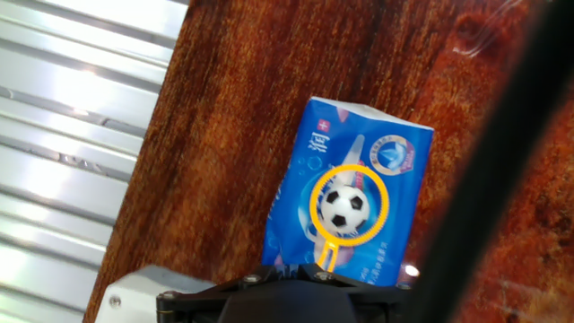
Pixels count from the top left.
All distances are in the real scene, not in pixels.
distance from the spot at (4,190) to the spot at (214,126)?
About 18.7 centimetres.

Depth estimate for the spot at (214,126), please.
About 34.3 centimetres.

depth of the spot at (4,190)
About 34.4 centimetres.

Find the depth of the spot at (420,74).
About 34.3 centimetres.

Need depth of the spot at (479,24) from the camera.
About 34.5 centimetres.

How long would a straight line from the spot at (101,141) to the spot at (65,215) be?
About 7.0 centimetres.

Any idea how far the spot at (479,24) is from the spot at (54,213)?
About 39.3 centimetres.

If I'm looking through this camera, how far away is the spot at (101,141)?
About 34.5 centimetres.

